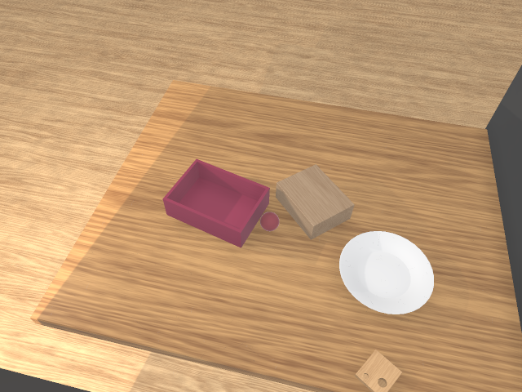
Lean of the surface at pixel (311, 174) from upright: 90 degrees
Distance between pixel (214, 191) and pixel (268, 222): 174 mm
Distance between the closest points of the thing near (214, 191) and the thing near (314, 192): 24 mm
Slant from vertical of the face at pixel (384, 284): 90 degrees
